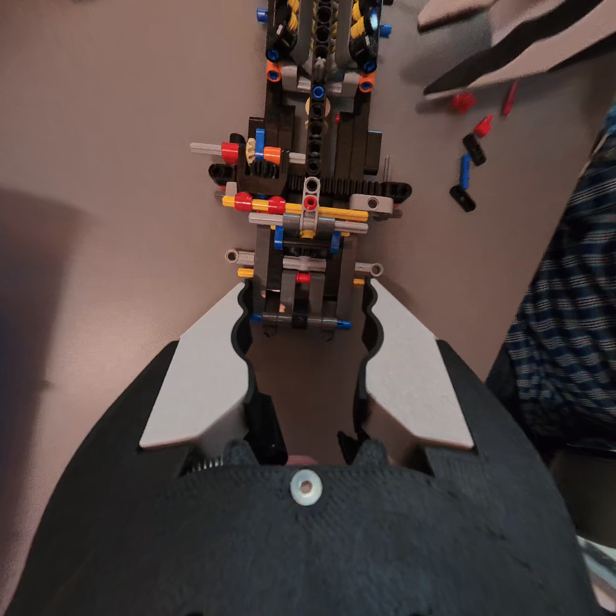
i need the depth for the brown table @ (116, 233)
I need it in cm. 13.3 centimetres.
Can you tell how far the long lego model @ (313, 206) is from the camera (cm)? 12.4 centimetres.
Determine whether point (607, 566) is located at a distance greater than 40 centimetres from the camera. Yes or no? Yes.
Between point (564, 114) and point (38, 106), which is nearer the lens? Point (38, 106).
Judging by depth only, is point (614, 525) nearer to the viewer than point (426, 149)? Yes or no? No.
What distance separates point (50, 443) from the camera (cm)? 13.1 centimetres.
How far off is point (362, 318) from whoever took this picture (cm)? 17.6 centimetres.
